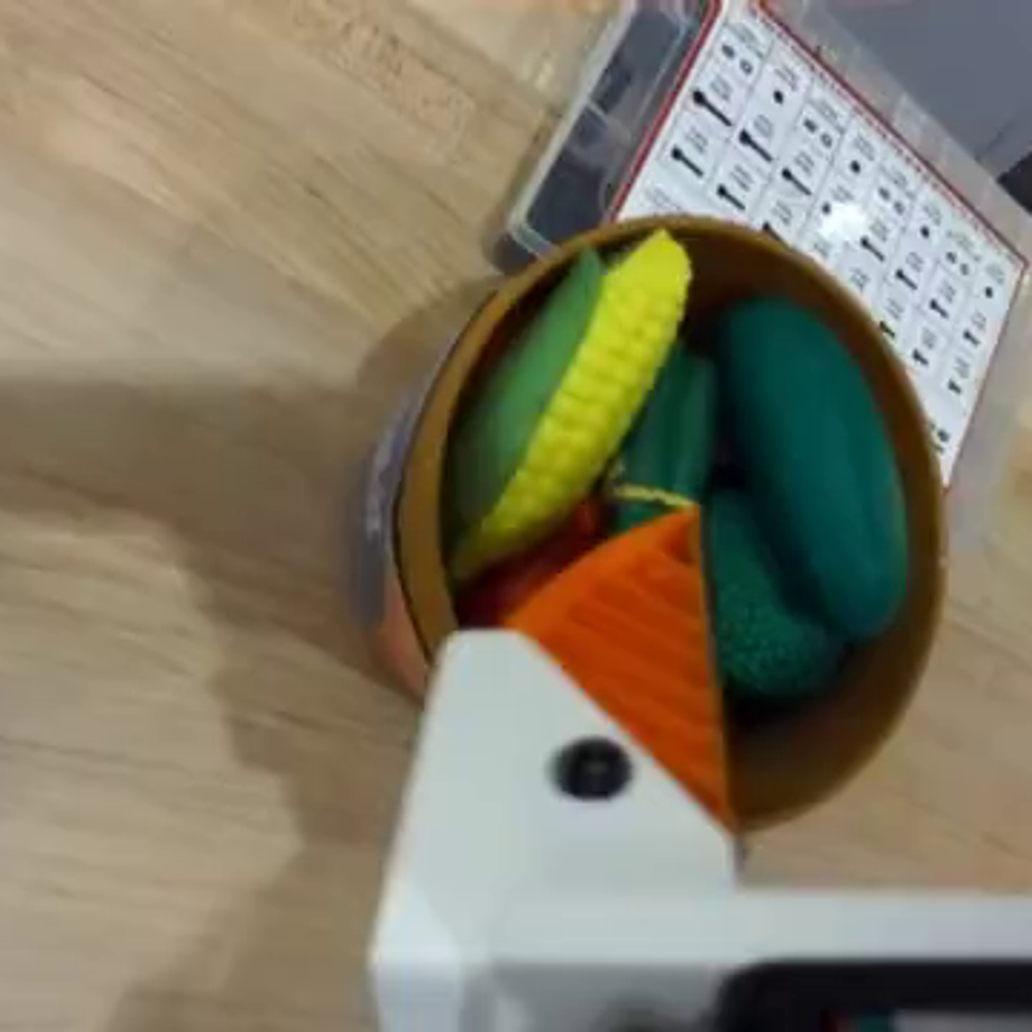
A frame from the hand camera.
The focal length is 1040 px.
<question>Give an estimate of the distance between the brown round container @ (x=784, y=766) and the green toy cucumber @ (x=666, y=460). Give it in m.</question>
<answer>0.077</answer>
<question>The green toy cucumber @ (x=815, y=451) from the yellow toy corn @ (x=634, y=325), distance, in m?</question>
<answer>0.056</answer>
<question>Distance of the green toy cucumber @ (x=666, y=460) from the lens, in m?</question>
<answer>0.241</answer>
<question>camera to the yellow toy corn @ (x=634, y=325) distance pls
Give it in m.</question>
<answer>0.212</answer>
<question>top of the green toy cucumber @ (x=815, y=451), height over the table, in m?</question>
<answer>0.105</answer>
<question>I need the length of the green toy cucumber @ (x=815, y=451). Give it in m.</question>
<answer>0.084</answer>
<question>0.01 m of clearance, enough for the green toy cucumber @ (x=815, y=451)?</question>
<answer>no</answer>
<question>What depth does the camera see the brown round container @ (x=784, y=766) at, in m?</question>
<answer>0.246</answer>
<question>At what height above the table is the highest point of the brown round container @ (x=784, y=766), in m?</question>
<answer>0.101</answer>
